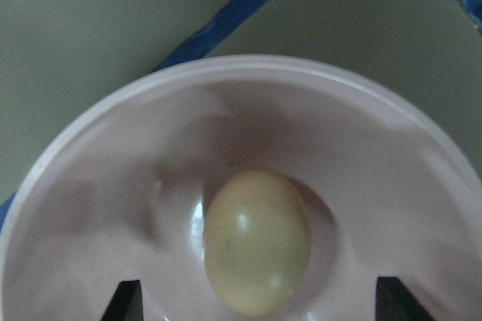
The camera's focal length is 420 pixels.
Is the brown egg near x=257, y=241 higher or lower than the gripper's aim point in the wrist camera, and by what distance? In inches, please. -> Up 0.9 inches
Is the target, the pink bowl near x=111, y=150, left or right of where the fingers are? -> Left
